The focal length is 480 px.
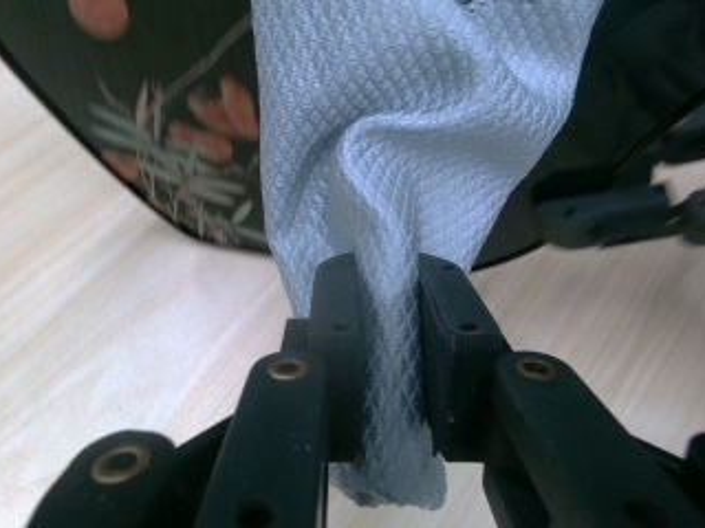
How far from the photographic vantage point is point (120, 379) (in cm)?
20.1

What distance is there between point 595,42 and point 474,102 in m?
0.049

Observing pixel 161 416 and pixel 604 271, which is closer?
pixel 161 416

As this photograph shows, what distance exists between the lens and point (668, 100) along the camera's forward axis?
13.2cm

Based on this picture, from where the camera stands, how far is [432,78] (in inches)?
3.69

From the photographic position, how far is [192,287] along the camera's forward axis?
0.712 feet

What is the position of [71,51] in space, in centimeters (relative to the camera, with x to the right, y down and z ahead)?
(-7.4, -5.6, 12.2)

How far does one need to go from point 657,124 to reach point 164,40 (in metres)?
0.137

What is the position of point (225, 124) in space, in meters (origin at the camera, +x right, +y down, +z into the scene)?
(-0.038, -0.042, 0.142)

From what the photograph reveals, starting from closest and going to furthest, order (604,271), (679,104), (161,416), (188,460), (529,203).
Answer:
1. (188,460)
2. (679,104)
3. (529,203)
4. (161,416)
5. (604,271)

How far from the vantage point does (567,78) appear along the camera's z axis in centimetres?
9.7

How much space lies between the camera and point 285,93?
0.310ft

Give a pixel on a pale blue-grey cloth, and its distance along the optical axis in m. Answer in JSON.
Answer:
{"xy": [399, 141], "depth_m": 0.096}

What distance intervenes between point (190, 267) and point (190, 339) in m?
0.034

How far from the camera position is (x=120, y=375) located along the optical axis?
201 mm

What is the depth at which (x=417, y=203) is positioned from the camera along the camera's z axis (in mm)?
100

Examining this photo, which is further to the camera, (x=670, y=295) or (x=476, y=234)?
(x=670, y=295)

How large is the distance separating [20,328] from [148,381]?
0.059 metres
